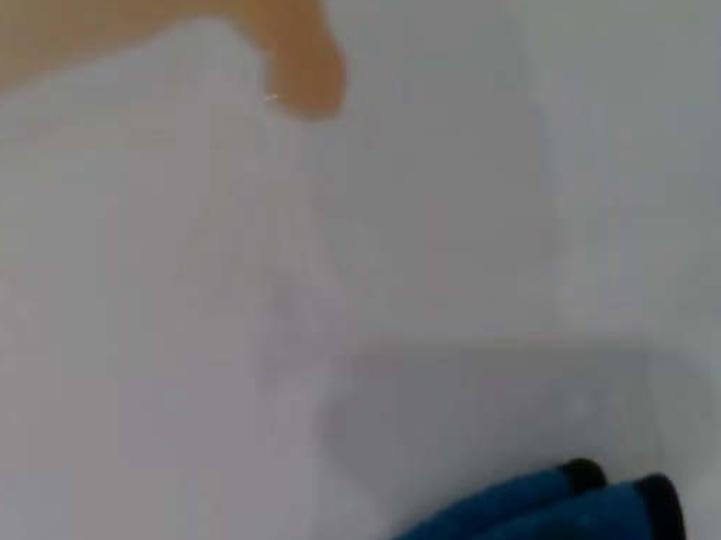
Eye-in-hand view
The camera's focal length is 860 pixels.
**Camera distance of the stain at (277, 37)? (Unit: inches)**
8.3

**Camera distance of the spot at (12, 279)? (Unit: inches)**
7.5

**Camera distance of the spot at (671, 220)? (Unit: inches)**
9.3

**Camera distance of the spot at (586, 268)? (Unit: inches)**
9.0

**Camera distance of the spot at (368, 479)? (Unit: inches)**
8.3

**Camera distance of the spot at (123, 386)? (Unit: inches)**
7.7

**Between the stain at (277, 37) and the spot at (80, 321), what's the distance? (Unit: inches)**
3.2

